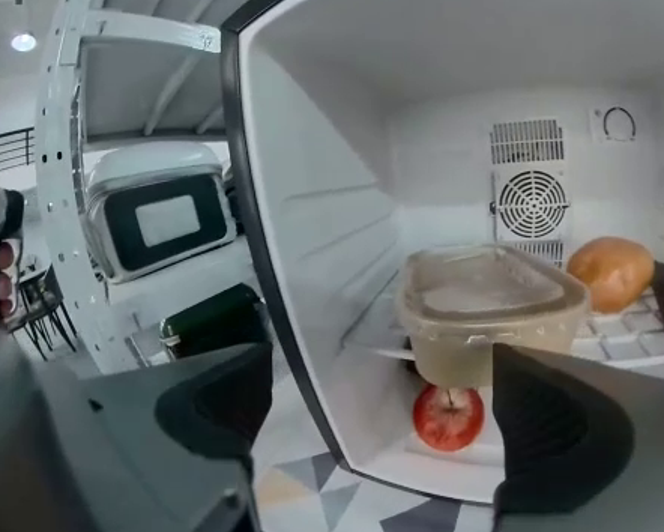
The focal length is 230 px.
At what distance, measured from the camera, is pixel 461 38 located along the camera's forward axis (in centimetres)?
10.3

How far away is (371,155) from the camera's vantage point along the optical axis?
226mm

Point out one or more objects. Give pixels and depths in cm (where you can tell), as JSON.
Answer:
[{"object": "red apple", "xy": [448, 417], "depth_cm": 19.3}, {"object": "clear lidded container", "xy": [490, 307]}]

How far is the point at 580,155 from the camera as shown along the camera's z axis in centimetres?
13.8

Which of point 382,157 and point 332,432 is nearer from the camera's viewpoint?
point 332,432

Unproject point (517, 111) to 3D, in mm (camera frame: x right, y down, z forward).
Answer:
(202, -172, 165)

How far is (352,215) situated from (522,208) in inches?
7.77

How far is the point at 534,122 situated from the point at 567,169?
67 mm

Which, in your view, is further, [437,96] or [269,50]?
[437,96]

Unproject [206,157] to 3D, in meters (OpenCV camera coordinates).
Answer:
(-0.292, -0.234, 0.462)

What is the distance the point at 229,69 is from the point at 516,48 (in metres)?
0.23

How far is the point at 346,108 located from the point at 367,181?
2.93 inches

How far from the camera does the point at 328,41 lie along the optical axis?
114 millimetres

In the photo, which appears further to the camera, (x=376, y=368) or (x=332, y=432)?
(x=376, y=368)

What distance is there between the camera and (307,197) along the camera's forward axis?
15.5cm

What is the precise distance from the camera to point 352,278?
0.20 meters

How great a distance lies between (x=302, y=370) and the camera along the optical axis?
174mm

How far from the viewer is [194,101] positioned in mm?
529
